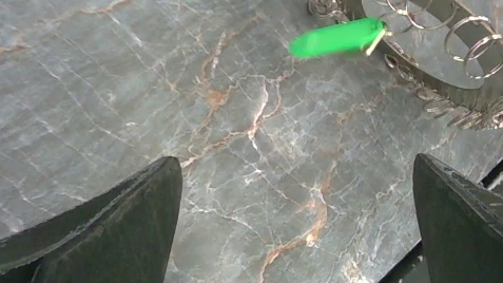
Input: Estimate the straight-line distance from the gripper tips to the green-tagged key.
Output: roughly 0.095 metres
